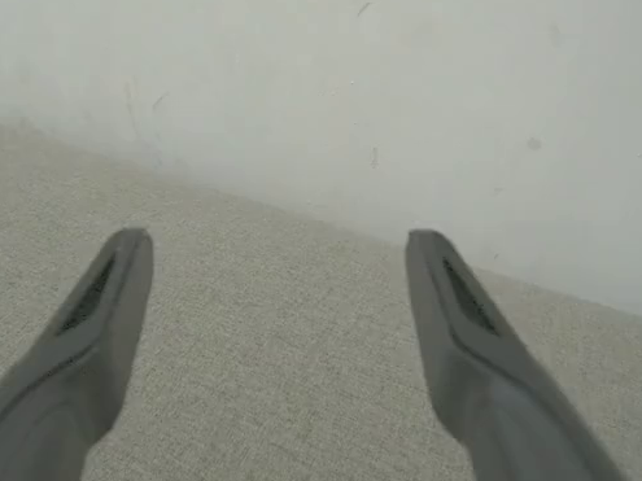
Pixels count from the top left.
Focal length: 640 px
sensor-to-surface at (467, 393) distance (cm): 8.4
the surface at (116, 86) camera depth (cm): 64.4
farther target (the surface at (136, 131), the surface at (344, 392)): surface at (136, 131)
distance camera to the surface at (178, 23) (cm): 57.7
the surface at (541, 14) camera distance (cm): 45.9
